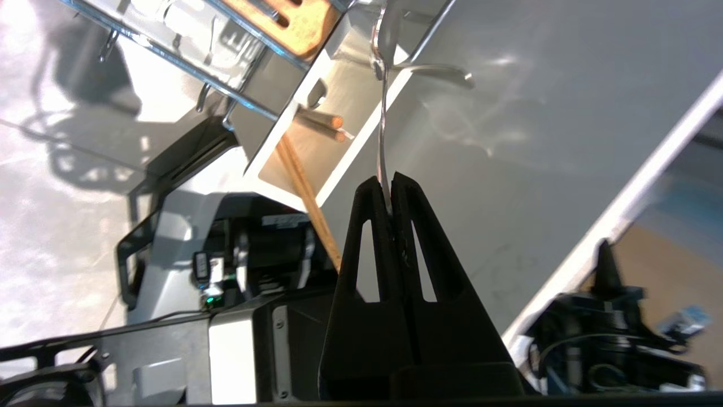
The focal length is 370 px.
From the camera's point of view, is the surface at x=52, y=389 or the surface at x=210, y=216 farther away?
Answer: Probably the surface at x=210, y=216.
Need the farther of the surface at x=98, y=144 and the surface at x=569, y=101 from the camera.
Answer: the surface at x=98, y=144
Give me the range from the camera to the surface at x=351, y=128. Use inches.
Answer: The depth is 13.7 inches.
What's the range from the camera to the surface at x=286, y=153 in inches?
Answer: That's 14.7 inches.
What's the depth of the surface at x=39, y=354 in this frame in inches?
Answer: It's about 15.4 inches away.
